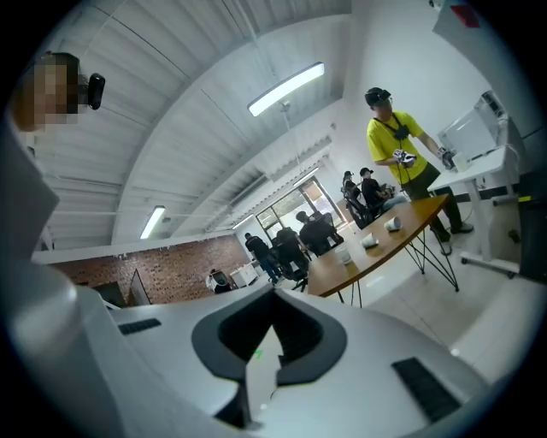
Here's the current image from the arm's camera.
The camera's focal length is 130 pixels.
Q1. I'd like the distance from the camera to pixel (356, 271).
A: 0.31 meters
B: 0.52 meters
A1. B

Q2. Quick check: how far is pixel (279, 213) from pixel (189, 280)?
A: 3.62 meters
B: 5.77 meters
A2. A

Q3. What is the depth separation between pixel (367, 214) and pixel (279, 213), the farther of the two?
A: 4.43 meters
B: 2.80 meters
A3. B

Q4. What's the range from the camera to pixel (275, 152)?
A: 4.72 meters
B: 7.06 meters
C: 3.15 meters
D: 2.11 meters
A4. C

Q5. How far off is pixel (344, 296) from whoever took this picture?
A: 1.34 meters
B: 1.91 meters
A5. A

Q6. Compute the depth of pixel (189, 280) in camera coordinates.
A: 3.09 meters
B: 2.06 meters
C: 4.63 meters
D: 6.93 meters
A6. A

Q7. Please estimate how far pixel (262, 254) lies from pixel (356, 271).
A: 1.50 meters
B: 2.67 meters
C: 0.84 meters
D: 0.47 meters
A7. B

